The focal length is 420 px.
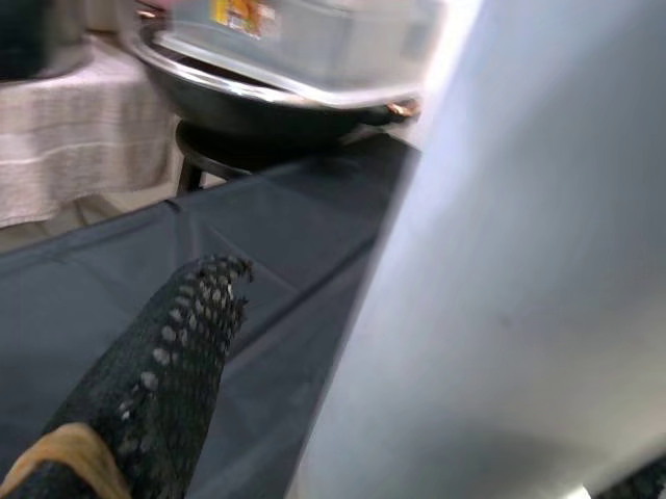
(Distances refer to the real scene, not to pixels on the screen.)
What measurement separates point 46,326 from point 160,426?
0.26 metres

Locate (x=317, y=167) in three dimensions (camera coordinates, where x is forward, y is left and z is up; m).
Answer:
(0.533, 0.021, 0.098)

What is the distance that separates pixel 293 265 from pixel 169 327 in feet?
1.00

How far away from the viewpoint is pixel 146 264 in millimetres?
333

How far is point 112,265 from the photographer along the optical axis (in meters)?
0.32

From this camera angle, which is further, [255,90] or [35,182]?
[35,182]

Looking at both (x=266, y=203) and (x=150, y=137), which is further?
(x=150, y=137)

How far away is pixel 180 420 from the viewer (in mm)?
63

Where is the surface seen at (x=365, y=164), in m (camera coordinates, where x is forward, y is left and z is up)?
(0.573, -0.043, 0.109)

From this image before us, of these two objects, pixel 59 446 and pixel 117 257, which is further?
pixel 117 257

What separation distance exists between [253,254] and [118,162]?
1.623 feet

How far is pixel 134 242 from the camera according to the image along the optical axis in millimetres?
351

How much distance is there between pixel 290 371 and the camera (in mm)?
282

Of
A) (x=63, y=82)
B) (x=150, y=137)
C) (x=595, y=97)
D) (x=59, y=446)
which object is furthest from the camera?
(x=150, y=137)

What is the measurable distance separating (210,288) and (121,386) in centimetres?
2.4

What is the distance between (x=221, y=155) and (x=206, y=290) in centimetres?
56.0

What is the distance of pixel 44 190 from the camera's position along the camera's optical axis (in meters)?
0.64

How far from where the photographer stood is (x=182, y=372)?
6.6 centimetres

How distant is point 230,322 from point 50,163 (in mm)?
707

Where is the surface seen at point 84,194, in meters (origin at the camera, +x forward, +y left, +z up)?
(0.713, 0.426, 0.085)

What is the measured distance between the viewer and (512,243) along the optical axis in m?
0.04

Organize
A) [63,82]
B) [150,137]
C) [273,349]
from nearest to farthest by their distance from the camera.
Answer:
[273,349], [63,82], [150,137]

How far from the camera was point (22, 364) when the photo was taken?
0.24 meters
